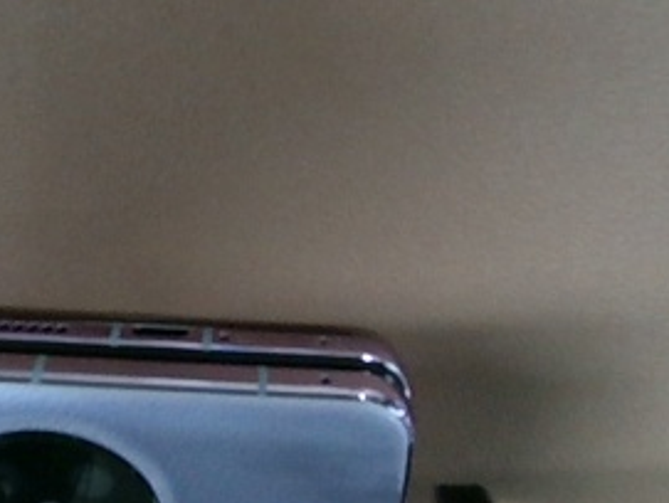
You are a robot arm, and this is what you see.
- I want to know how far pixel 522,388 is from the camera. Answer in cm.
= 15.2
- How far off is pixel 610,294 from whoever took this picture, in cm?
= 14.3
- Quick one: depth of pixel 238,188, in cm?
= 13.2
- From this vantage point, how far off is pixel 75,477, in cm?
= 14.3
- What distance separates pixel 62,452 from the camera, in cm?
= 14.0
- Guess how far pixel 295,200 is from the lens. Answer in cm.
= 13.3
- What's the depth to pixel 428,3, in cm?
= 11.9
